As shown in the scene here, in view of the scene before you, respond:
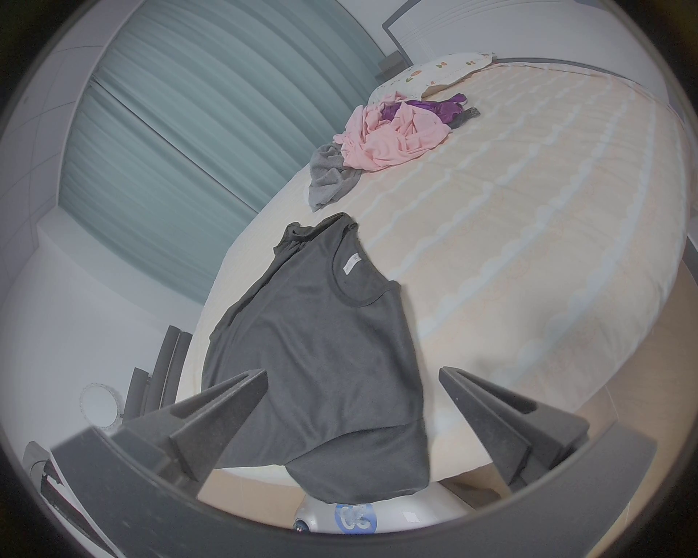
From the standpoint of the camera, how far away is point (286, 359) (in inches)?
10.07

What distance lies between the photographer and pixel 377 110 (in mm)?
384

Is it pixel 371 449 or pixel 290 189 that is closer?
pixel 371 449

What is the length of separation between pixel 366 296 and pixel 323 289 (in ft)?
0.28

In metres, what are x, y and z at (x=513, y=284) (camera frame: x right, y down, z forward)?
(0.140, 0.005, 0.129)

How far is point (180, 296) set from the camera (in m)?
1.93

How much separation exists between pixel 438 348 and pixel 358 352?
82mm

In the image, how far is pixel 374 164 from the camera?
37.6 centimetres

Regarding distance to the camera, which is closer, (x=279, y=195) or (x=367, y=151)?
(x=367, y=151)

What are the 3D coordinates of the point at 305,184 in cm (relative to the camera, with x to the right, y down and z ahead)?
(-18.5, -40.9, 75.4)

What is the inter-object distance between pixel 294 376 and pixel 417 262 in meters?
0.21

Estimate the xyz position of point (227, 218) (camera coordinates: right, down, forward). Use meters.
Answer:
(-1.149, -0.568, 1.541)

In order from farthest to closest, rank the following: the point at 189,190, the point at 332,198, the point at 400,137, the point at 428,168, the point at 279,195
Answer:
1. the point at 189,190
2. the point at 279,195
3. the point at 332,198
4. the point at 400,137
5. the point at 428,168

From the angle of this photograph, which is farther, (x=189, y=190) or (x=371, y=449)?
(x=189, y=190)

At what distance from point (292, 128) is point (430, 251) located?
1574 millimetres

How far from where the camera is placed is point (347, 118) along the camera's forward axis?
119.8 centimetres

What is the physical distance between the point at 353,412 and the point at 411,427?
0.06m

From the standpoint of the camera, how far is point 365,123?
0.41 meters

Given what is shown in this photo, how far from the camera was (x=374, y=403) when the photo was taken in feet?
0.49

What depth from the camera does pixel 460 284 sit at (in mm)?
163

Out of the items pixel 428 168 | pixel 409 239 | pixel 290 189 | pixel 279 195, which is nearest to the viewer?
pixel 409 239

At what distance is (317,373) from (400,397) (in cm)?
10.7

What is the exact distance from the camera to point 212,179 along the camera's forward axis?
49.94 inches
